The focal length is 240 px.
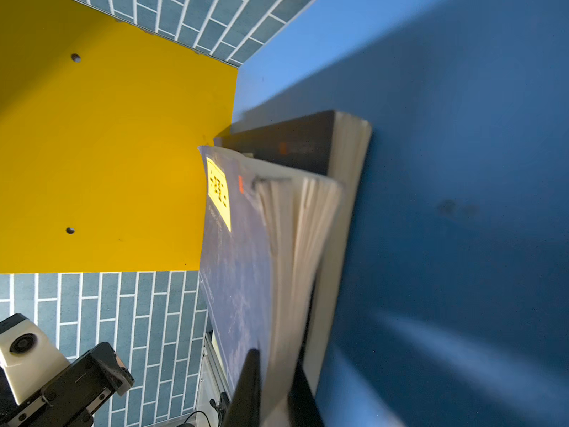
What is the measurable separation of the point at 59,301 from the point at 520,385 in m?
0.79

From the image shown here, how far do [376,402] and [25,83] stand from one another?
28.3cm

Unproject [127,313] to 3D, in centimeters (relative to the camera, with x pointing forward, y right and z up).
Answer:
(62.2, -43.1, -25.8)

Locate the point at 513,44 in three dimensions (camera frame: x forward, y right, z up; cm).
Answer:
(6.6, 5.7, 4.0)

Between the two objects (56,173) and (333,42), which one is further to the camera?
(56,173)

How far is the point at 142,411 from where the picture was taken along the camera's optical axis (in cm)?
68.9

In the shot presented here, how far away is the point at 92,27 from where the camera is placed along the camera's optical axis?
0.18 meters

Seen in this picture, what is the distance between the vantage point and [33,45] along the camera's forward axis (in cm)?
16.7

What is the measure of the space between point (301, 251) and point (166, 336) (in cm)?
79.2

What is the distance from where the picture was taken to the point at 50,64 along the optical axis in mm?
173

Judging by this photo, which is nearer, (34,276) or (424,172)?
(424,172)

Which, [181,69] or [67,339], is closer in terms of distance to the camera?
[181,69]

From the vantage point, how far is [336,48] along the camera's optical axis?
0.12 metres

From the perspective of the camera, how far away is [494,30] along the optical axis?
69mm

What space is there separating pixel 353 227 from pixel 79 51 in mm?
237

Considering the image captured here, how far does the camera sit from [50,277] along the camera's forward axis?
523 millimetres

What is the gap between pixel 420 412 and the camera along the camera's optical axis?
0.250 feet
